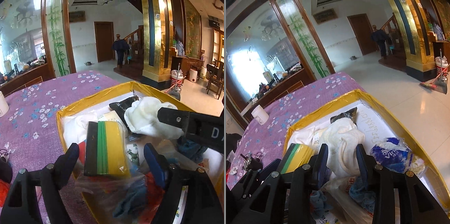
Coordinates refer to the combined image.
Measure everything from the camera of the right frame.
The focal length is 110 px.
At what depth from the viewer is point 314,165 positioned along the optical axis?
0.082 meters

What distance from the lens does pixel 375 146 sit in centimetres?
15.2

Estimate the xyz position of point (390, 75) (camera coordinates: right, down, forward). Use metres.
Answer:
(1.114, -0.783, 1.952)

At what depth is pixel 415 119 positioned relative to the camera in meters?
0.997

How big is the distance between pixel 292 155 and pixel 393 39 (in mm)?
3709

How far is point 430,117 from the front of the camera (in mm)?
901

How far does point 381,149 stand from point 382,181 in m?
0.088

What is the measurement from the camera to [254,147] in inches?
15.13

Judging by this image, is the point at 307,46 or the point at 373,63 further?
the point at 373,63

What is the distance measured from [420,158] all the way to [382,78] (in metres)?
2.213

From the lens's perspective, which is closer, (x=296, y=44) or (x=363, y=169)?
(x=363, y=169)

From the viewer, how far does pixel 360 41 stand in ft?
12.734

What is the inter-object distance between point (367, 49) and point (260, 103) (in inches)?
184.34

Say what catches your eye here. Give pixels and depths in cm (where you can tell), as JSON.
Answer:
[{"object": "blue-white tissue pack", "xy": [393, 157], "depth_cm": 11.4}, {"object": "white cloth", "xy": [346, 143], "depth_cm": 12.6}, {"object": "box", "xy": [398, 119]}, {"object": "black packet", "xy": [345, 115]}]

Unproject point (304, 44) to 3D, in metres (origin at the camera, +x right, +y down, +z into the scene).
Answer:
(-0.417, -0.836, 1.077)

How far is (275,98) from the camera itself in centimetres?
116.2

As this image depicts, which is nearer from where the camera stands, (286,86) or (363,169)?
(363,169)

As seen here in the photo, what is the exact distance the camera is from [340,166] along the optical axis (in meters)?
0.113
